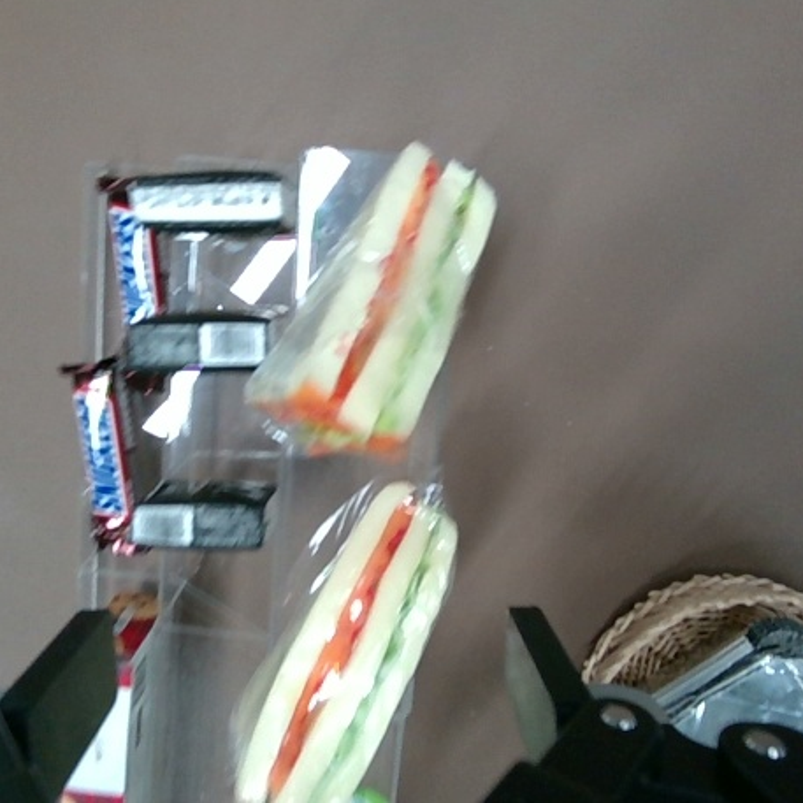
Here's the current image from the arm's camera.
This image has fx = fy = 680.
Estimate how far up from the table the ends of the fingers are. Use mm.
The tips are 335 millimeters up.
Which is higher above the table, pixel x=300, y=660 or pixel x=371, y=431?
Pixel x=371, y=431 is higher.
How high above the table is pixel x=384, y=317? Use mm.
Its height is 232 millimeters.
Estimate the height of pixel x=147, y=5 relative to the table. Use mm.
It's 0 millimeters up.
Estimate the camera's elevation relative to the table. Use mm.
It's 480 millimeters up.
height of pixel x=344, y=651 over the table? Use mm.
Its height is 214 millimeters.
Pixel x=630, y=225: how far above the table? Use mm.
Its height is 0 millimeters.
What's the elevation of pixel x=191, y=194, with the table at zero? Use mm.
It's 143 millimeters up.
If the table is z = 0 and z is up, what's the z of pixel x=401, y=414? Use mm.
It's 250 millimeters up.
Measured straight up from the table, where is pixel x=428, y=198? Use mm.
It's 179 millimeters up.
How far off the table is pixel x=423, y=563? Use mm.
It's 178 millimeters up.
